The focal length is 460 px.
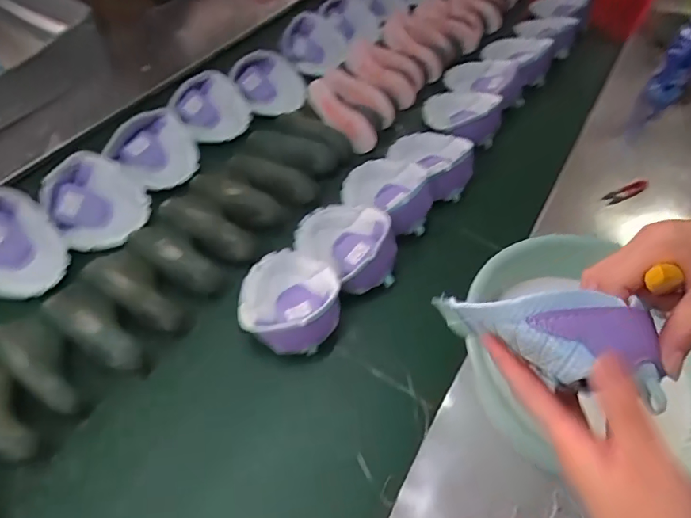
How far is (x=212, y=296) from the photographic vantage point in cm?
67.4

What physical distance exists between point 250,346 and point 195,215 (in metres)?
0.225

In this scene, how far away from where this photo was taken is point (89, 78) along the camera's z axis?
820 millimetres

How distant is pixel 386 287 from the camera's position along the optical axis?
0.710m

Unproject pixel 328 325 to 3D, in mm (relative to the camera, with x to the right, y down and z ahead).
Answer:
(-23, 90, 629)

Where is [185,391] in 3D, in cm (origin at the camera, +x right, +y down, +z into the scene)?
(-20.9, 17.4, 60.6)

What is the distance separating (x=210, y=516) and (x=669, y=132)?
1138 mm

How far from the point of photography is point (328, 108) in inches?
33.92

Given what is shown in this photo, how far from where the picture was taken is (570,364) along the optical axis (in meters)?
0.273

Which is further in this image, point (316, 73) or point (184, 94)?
point (316, 73)

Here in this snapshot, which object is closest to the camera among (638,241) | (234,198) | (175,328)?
(638,241)

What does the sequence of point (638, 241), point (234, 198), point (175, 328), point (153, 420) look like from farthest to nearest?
point (234, 198)
point (175, 328)
point (153, 420)
point (638, 241)

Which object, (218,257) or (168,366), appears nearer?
(168,366)

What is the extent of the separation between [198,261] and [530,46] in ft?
2.934

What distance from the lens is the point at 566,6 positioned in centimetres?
116.9

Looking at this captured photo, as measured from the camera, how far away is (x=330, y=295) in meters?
0.638

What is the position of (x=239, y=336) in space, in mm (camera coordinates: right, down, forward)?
(-148, 108, 649)

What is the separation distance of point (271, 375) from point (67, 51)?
586 millimetres

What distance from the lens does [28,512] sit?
507 millimetres

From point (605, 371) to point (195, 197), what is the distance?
2.096ft

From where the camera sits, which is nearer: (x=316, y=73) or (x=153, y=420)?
(x=153, y=420)

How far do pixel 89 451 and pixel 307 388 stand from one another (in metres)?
0.272

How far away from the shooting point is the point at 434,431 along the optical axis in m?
0.572
